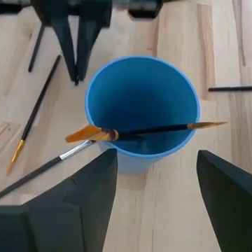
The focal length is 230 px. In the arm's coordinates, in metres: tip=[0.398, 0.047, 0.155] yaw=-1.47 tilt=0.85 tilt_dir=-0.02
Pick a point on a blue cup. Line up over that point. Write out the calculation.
Blue cup: at (142, 111)
Where the gripper would land: (128, 211)
Error right in the image ≈ 0.006 m
Error up in the image ≈ 0.091 m
Image right, in the arm's axes = (cos(yaw), sin(yaw)) = (cos(-1.47), sin(-1.47)) = (0.101, -0.995)
Image up, in the arm's axes = (-sin(yaw), cos(yaw)) = (0.995, 0.101)
Move = error right × image right + error up × image up = 0.006 × (0.101, -0.995) + 0.091 × (0.995, 0.101) = (0.091, 0.003) m
Goal = tip + move = (0.398, 0.047) + (0.091, 0.003) = (0.489, 0.050) m
Distance to move = √(0.091² + 0.003²) = 0.091 m
Already lined up (within 0.02 m)? 0.091 ≥ 0.02, so no
